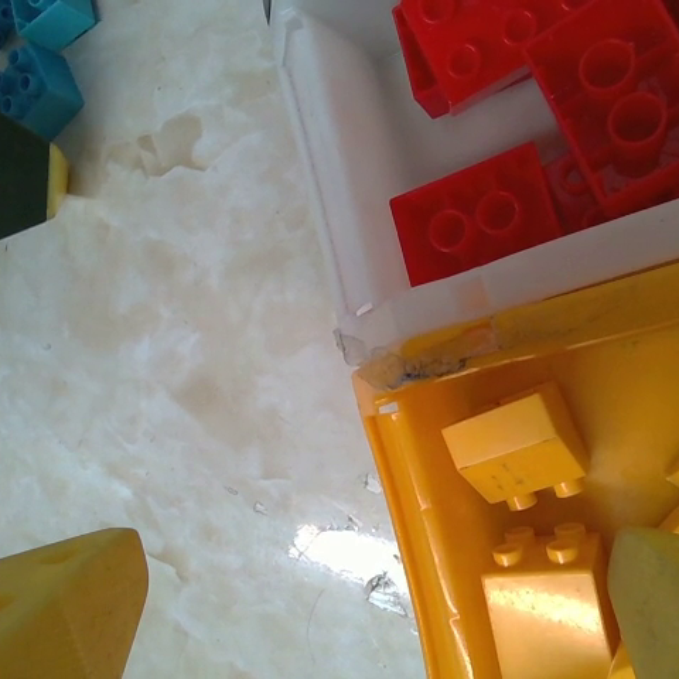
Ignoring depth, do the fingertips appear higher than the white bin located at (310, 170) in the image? No.
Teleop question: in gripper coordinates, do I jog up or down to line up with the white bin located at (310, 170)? Up.
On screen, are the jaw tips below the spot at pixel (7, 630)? No.
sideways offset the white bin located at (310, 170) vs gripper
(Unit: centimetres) Left 2.1 centimetres.
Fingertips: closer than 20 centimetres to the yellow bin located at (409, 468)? Yes.
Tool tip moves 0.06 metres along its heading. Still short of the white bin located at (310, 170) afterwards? Yes.
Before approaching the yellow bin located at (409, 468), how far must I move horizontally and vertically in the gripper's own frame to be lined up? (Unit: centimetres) Right 0.9 centimetres, down 2.8 centimetres.
